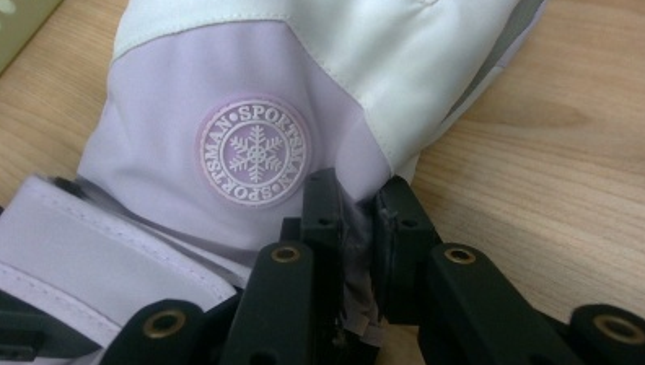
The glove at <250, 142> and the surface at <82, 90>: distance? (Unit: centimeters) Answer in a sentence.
Measured point to point, the glove at <250, 142> and the surface at <82, 90> are 17.6 cm apart.
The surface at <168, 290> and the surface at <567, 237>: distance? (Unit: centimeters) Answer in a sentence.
Measured point to point, the surface at <168, 290> and the surface at <567, 237> are 12.2 cm apart.
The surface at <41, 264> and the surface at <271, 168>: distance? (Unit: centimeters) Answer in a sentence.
Measured point to point, the surface at <41, 264> and the surface at <271, 168> are 5.7 cm apart.
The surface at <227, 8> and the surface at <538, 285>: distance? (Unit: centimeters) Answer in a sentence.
Measured point to point, the surface at <227, 8> and the surface at <538, 285> are 12.2 cm apart.
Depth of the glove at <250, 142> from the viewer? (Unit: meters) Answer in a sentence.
Measured from the camera, the glove at <250, 142> is 0.088 m away.
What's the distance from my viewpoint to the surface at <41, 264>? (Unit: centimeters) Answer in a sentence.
From where the picture was taken, the surface at <41, 264> is about 8.0 cm away.
